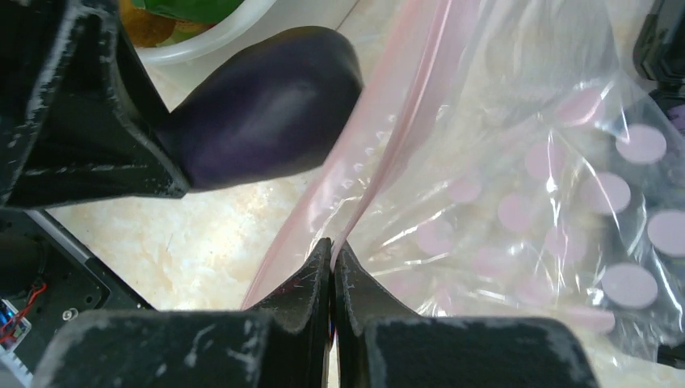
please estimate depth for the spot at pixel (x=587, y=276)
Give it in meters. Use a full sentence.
From the viewpoint of this photo, the spot at pixel (x=587, y=276) is 0.256m away.
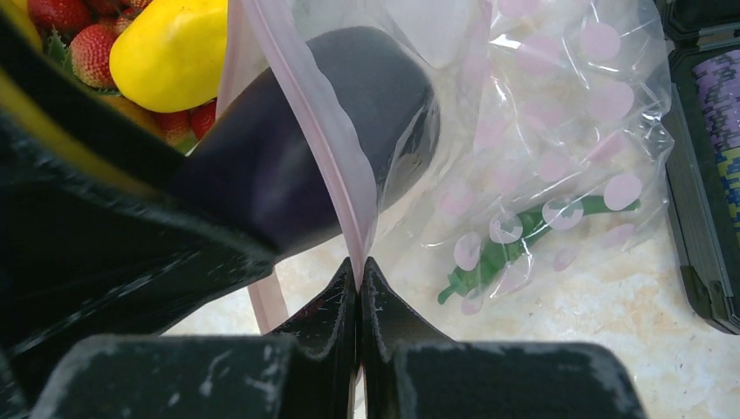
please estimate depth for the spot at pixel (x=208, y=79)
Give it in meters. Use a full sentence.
From the viewpoint of this photo, the spot at pixel (x=208, y=79) is 0.213m away.
